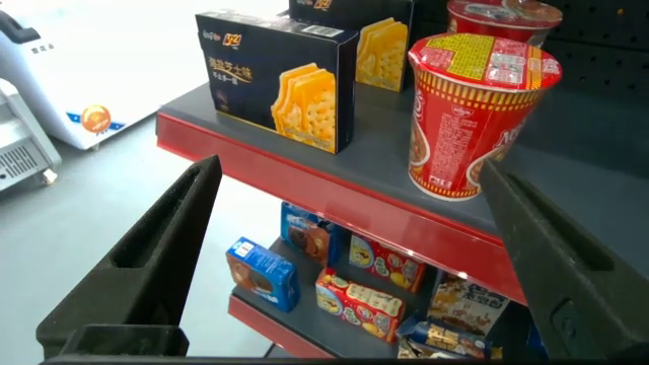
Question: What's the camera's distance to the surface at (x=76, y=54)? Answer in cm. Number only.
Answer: 183.9

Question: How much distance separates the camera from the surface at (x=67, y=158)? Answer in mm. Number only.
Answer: 1989

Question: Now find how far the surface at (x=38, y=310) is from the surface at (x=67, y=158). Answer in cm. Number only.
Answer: 106.4

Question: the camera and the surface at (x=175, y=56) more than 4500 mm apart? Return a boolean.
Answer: false

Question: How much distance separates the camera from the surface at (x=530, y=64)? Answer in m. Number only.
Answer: 0.209

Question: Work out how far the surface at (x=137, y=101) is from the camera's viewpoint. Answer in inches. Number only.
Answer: 86.4

